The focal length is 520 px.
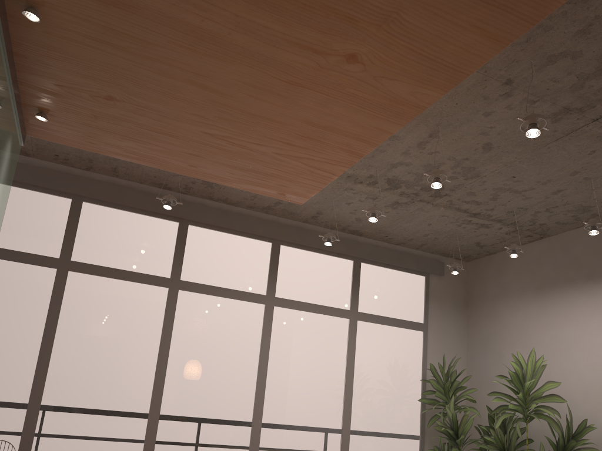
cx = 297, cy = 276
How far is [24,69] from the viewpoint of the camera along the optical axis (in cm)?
215

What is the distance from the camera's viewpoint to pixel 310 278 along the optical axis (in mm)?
5775

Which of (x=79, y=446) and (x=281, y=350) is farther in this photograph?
(x=281, y=350)

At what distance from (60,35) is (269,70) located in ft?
2.55

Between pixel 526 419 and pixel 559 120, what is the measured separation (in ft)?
8.57

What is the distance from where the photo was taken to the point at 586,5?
2.53 metres

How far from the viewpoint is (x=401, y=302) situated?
620 cm

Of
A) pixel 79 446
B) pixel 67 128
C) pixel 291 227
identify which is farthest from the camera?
pixel 291 227

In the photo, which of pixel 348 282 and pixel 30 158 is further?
pixel 348 282

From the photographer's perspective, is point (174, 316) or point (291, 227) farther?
point (291, 227)

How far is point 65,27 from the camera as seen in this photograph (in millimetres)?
1875

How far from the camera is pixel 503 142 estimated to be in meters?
3.83

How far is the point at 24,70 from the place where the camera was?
2157 mm

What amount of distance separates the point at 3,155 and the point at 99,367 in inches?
112

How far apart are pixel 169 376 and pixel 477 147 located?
3.39 m

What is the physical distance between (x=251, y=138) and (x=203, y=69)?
21.0 inches

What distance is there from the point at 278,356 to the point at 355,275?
1335 mm

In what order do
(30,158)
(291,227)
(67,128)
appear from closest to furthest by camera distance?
(67,128) → (30,158) → (291,227)

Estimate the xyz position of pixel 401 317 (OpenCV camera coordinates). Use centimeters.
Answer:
(123, 50, 615)

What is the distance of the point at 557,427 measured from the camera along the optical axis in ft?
14.8

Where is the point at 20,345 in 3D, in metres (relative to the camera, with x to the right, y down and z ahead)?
(-2.41, 0.60, 4.52)

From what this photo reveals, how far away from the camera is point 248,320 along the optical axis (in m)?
5.39

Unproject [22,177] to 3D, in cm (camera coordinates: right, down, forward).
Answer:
(-251, -90, 475)
